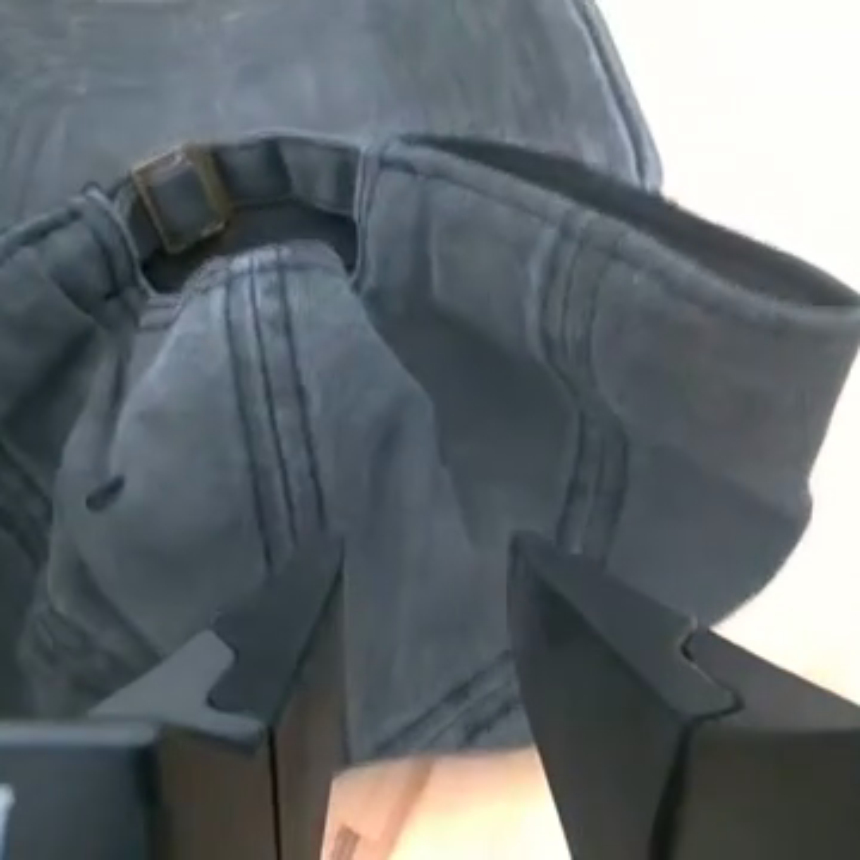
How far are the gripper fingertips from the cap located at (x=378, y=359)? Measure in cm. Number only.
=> 5.1
